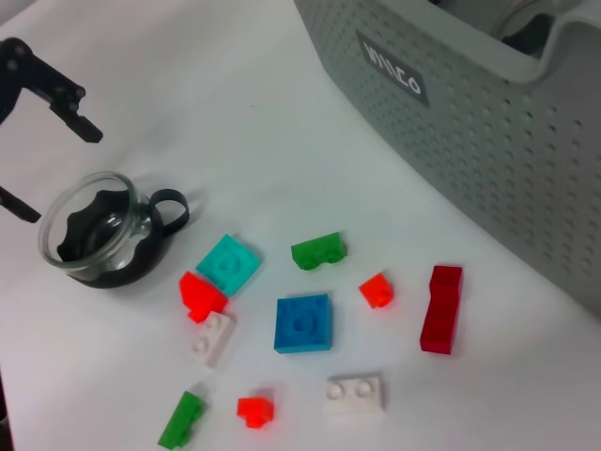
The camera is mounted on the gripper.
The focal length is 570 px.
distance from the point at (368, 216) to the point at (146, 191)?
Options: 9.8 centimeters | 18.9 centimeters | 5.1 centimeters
18.9 centimeters
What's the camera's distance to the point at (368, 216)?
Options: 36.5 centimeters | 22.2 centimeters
36.5 centimeters
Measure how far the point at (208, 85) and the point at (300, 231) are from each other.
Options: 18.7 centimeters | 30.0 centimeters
18.7 centimeters
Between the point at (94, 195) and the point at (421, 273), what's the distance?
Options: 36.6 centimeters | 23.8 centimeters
23.8 centimeters
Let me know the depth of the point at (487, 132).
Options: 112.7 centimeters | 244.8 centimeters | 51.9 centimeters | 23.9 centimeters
23.9 centimeters
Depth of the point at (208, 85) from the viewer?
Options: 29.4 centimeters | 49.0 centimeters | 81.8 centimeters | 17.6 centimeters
49.0 centimeters
